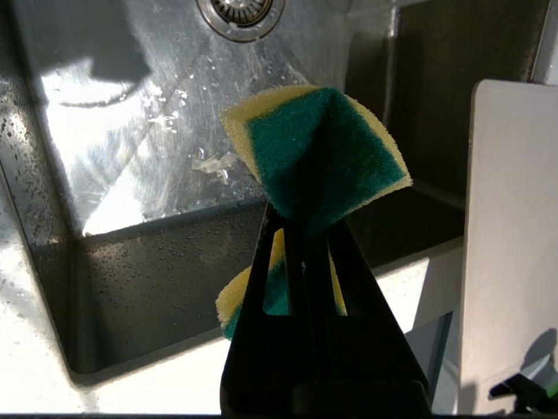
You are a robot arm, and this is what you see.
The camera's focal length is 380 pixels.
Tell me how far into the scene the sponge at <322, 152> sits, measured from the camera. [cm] Around 9.8 centimeters
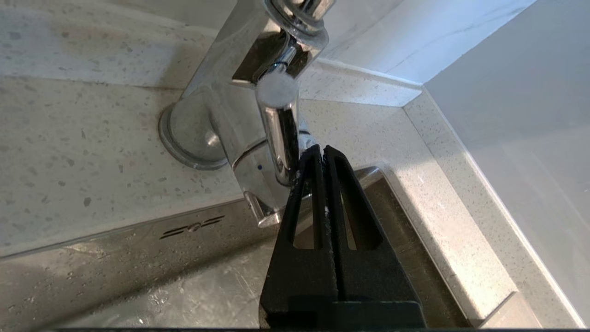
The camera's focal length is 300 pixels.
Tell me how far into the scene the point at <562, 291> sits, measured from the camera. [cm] Around 42.2 centimeters
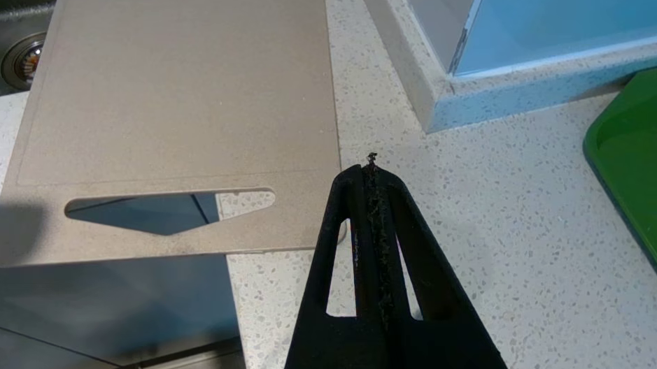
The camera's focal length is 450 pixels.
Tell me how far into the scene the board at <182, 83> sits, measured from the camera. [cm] Around 37.7 centimeters
